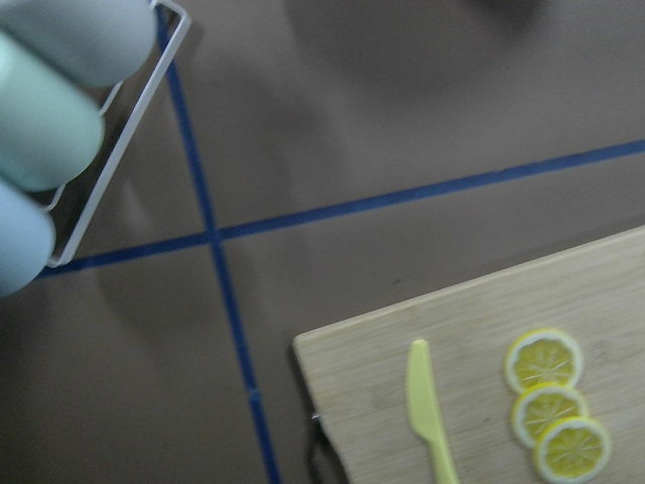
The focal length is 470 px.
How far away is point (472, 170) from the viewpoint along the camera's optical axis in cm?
37.4

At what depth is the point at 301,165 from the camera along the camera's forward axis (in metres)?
0.38

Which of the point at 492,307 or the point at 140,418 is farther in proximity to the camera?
the point at 140,418

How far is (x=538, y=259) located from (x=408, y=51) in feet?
0.64

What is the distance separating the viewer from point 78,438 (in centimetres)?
39.6

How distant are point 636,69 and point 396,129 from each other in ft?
0.63

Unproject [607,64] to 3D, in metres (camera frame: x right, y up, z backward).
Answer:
(0.223, 0.142, -0.365)

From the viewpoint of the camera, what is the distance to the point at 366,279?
0.38m

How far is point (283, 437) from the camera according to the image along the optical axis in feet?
1.28

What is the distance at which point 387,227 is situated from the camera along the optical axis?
37.8 centimetres

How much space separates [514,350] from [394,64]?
0.800 ft

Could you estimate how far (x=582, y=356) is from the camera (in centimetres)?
36.5

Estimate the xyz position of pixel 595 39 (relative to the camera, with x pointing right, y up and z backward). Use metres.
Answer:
(0.213, 0.160, -0.364)

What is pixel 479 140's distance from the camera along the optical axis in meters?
0.37

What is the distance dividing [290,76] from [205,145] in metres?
0.09

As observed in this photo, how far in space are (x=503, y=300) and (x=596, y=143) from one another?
145mm

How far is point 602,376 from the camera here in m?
0.37

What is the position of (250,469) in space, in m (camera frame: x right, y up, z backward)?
(-0.061, -0.188, -0.393)

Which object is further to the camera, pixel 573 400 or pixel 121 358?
pixel 121 358

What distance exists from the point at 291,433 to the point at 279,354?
0.220 feet
